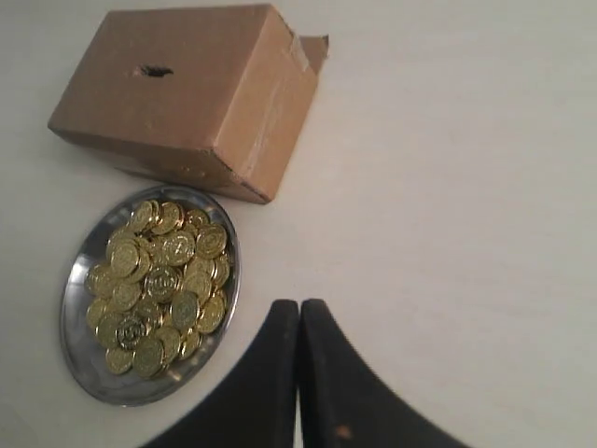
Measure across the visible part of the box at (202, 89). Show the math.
Physical size: about 21.8 cm
Endpoints: (89, 45), (301, 128)
Size in the image = sqrt((301 - 89)^2 + (128 - 45)^2) = 228 px
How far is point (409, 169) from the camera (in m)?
0.388
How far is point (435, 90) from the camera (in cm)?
40.8
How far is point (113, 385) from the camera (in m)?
0.415
